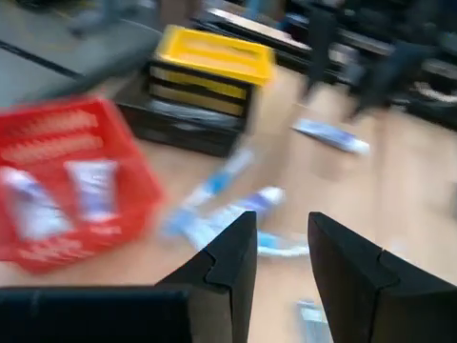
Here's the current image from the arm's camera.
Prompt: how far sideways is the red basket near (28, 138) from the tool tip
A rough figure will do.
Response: left by 0.22 metres

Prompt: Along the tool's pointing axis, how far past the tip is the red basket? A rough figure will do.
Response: roughly 0.18 metres

